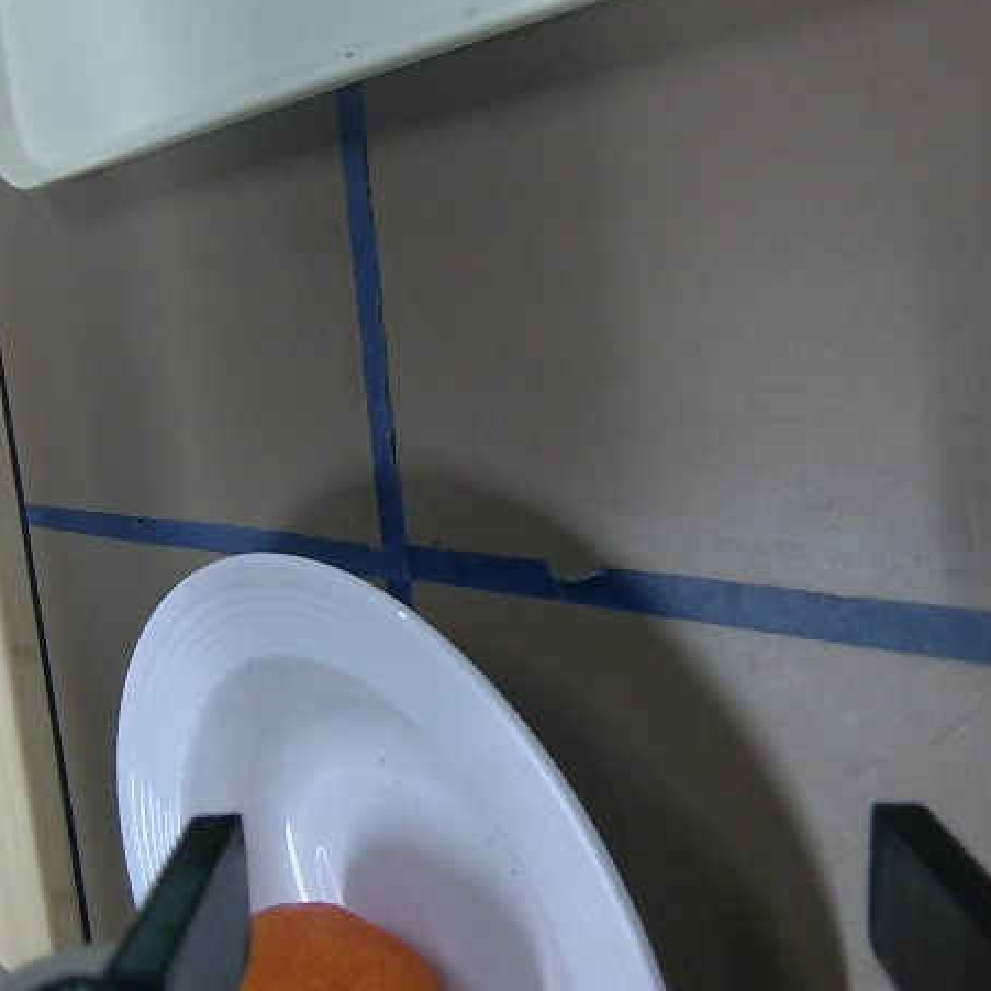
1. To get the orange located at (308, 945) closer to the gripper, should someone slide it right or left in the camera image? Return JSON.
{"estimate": "right"}
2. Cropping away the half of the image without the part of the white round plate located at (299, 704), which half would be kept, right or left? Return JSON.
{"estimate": "left"}
